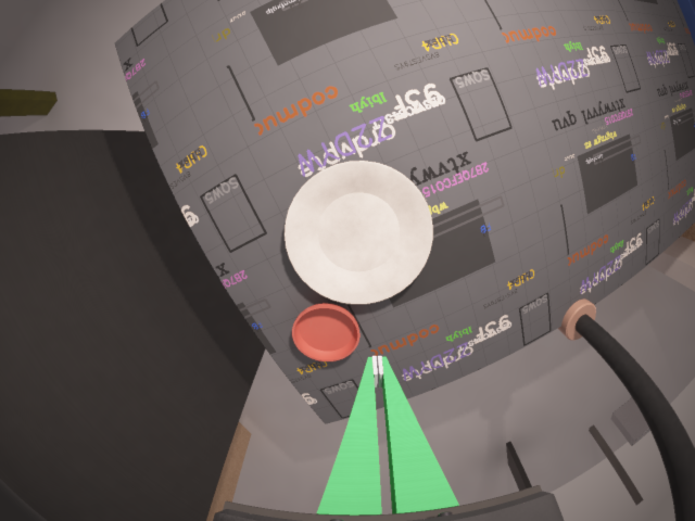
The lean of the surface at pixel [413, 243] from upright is 64°.
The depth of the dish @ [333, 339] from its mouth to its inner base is 17mm.
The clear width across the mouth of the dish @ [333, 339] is 99mm.
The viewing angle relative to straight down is 20°.
